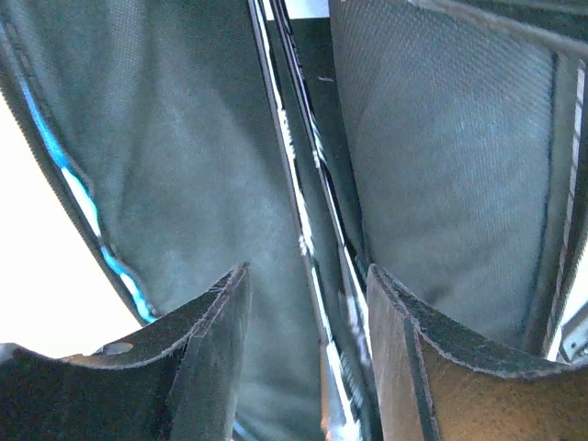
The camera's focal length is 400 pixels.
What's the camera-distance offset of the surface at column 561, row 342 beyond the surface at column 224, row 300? 25.1 cm
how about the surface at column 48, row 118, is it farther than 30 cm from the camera no
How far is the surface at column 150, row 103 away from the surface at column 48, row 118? 4.6 cm
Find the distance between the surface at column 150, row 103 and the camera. 20.2 cm
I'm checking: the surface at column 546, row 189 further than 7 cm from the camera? yes
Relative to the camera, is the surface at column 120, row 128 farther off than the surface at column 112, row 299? no
